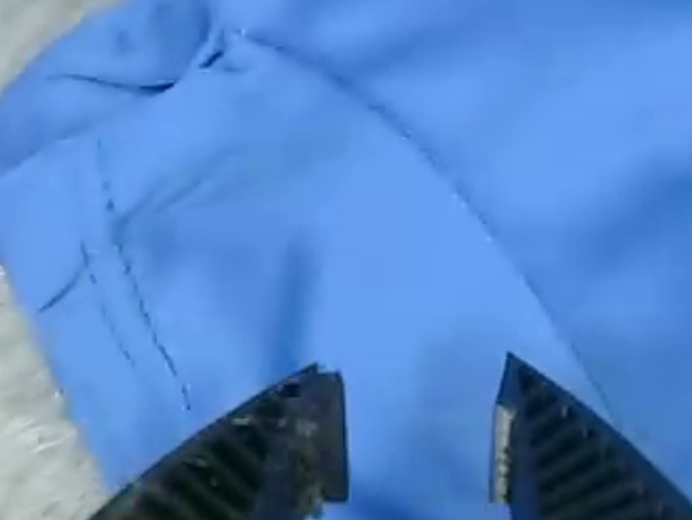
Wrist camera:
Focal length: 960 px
Q: How far back from the lens is pixel <11, 218>, in centimetres?
A: It's roughly 15.2 centimetres from the lens.
Q: Kindly provide the distance between pixel <15, 191> and pixel <51, 267>. (Unit: centimetres)
A: Around 1.3 centimetres, point to point.
Q: Length of the straight line joining pixel <646, 206> and pixel <11, 218>, in centimetres?
A: It's about 10.3 centimetres.
Q: I'd like to know the distance between pixel <250, 170> and pixel <248, 17>. (Unit: centimetres)
A: It comes to 2.3 centimetres.
Q: please estimate depth for pixel <248, 17>
(Unit: centimetres)
A: I'd estimate 15.0 centimetres.
Q: quick q: pixel <646, 206> under 9 centimetres from the cam? Answer yes or no.
A: no
Q: What's the distance to pixel <51, 267> from the camera position, in centimetres?
A: Estimated at 15.4 centimetres.
